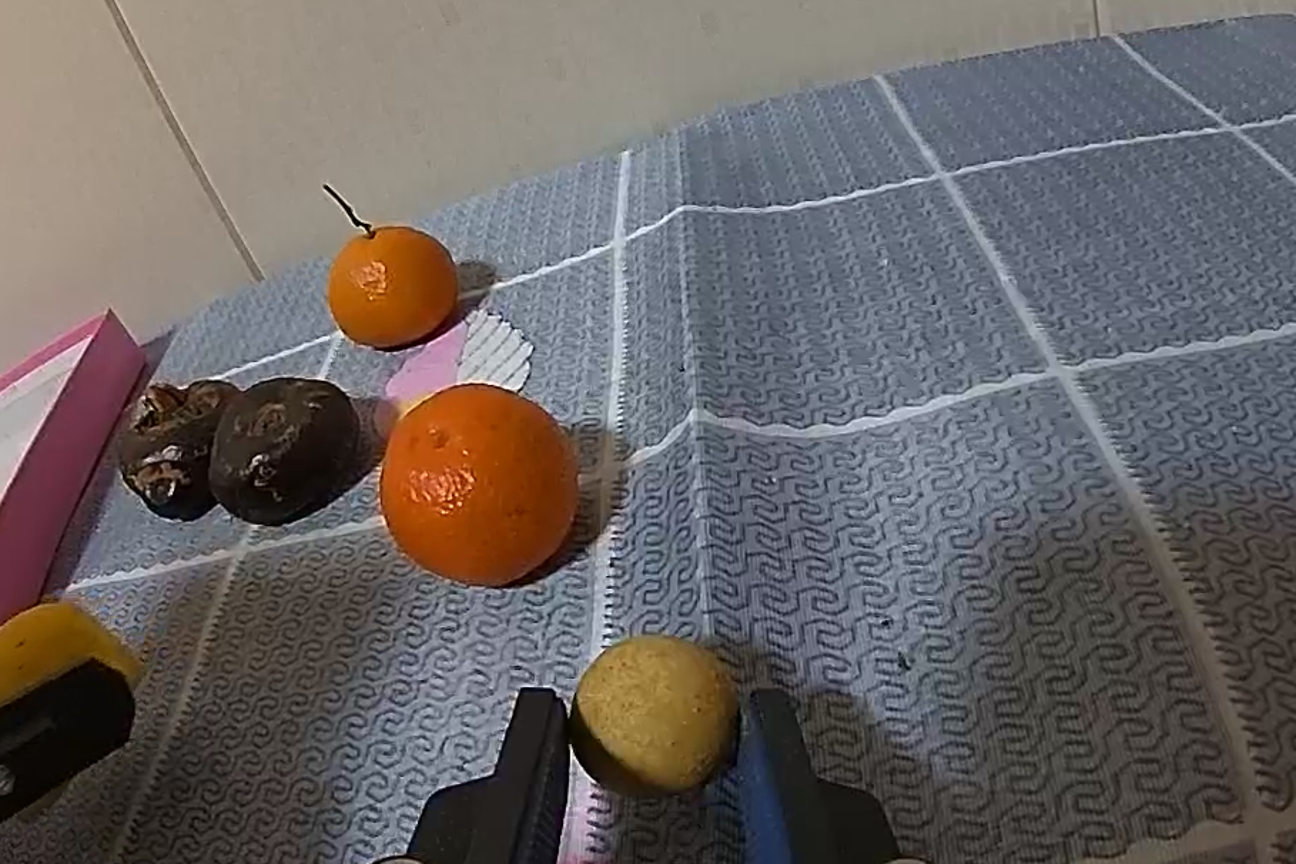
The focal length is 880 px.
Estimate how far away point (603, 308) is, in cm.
24.2
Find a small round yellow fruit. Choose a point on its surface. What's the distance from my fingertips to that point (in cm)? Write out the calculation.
Where the fingertips would meet: pixel (658, 719), depth ≈ 12.9 cm
Small round yellow fruit: pixel (656, 709), depth ≈ 11.3 cm
Forward = object depth - fingertip depth = 11.3 - 12.9 = -1.6 cm
Right of the fingertips ≈ 0.0 cm
Down from the fingertips ≈ -0.6 cm
Straight-line distance = sqrt(forward^2 + right^2 + down^2) = sqrt((-1.6)^2 + 0.0^2 + (-0.6)^2) = 1.7 cm
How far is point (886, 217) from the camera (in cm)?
23.6
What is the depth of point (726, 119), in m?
0.317
